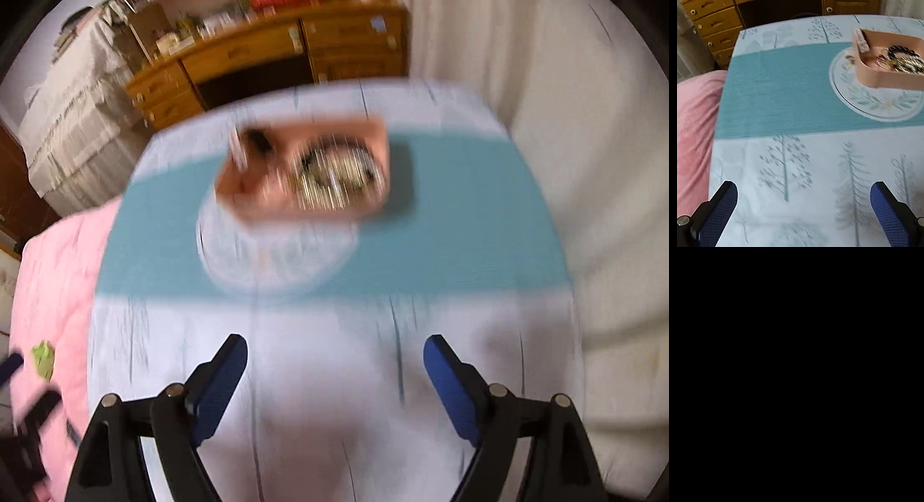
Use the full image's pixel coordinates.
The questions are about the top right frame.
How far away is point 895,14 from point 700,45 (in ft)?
4.226

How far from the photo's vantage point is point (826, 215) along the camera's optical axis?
23.3 cm

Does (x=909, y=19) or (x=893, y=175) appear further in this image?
(x=909, y=19)

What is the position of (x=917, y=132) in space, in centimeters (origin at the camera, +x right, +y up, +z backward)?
(20.2, -1.3, -26.7)

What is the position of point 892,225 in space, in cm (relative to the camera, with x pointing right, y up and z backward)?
(4.7, -5.1, -7.4)

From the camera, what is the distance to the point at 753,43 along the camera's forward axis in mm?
438

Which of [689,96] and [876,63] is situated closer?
[876,63]

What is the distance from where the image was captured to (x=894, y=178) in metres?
0.241

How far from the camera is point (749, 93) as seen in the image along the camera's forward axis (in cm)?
35.7

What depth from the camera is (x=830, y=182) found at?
0.256 meters

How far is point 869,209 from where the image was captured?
22.7cm

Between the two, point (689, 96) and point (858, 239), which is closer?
point (858, 239)

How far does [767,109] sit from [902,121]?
242 millimetres

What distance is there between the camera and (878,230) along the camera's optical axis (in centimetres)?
21.0

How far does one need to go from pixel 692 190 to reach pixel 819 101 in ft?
1.370

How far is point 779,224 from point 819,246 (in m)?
0.067

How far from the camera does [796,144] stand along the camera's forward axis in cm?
29.1
